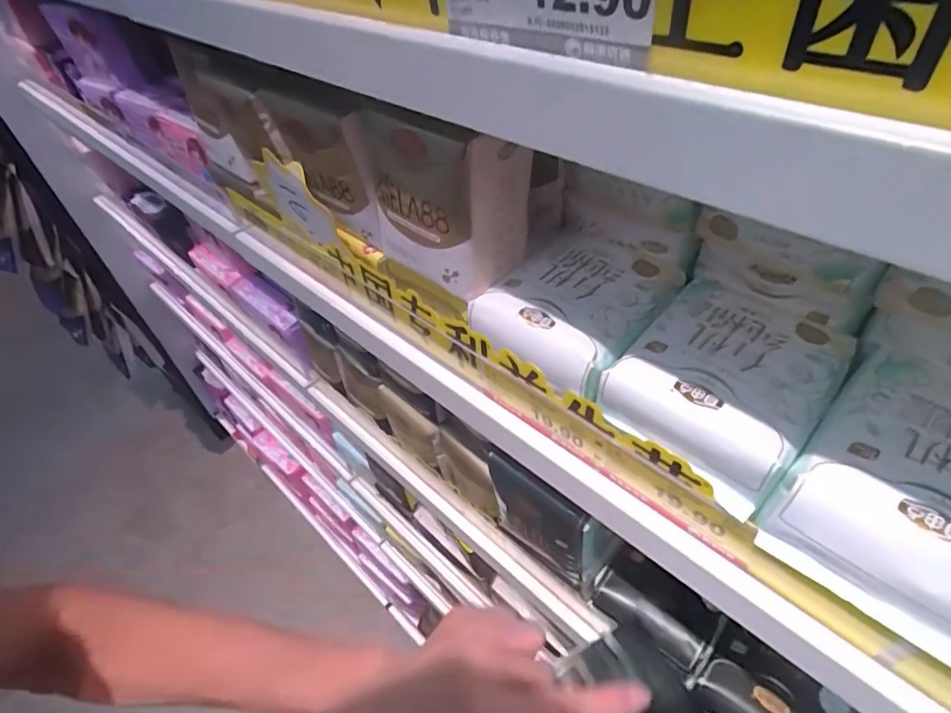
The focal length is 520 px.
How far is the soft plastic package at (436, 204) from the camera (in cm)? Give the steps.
Opposite edges: (453, 126), (453, 295)
Actual span ≈ 10.6 cm
Span in the image = 295 - 126 = 169 px
Depth = focal length × actual span / span in the image = 520 × 10.6 / 169 = 32.6 cm
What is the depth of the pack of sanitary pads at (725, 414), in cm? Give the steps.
Opposite edges: (848, 335), (719, 505)
Actual span ≈ 11.5 cm
Span in the image = √((848 - 719)² + (505 - 335)²) = 213 px
Depth = focal length × actual span / span in the image = 520 × 11.5 / 213 = 28.1 cm
